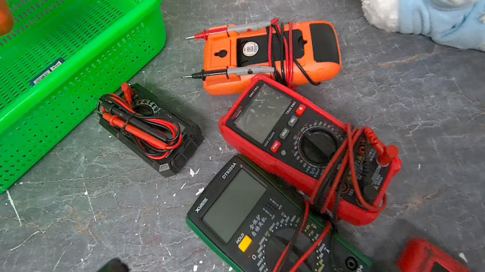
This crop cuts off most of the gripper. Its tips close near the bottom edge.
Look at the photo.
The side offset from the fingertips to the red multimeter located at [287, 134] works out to 3.2 cm right.
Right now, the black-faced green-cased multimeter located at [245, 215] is 14.9 cm from the gripper tips.
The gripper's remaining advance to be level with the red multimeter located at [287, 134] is 15.7 cm.
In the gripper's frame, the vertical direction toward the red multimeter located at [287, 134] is down.
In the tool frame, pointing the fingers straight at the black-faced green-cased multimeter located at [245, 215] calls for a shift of 0.9 cm left and 9.1 cm down.
